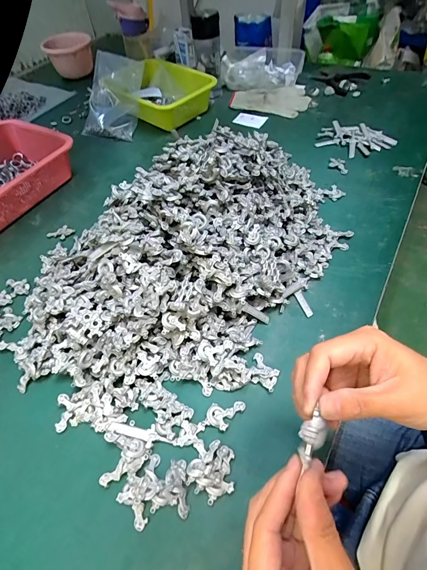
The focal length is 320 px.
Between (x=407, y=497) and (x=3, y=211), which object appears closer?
(x=407, y=497)

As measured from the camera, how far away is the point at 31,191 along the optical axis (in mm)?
652

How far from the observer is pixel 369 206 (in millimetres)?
560

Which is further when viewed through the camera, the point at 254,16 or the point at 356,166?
the point at 254,16

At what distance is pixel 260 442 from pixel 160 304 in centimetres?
18.9

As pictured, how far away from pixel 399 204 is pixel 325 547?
0.554m

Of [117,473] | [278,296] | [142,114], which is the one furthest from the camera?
[142,114]

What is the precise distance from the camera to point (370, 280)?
1.530ft

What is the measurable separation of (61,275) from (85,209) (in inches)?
8.57

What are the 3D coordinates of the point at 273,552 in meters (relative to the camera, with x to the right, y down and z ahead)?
(0.031, 0.137, 0.163)

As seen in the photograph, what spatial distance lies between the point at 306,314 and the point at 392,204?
289mm

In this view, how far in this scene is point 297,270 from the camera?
47.5cm

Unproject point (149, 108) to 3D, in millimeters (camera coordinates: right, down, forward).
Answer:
(-156, -432, 778)

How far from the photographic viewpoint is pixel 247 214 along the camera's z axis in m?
0.430

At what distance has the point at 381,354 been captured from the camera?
0.209 metres

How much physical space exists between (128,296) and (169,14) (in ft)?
3.865

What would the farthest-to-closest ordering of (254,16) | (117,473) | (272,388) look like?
1. (254,16)
2. (272,388)
3. (117,473)

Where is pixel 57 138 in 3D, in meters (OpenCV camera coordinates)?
(-0.324, -0.304, 0.660)

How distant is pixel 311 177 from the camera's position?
2.096 feet

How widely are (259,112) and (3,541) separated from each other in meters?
0.941

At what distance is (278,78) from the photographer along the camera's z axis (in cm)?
92.9

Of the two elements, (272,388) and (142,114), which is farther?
(142,114)

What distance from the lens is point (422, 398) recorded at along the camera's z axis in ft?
0.646
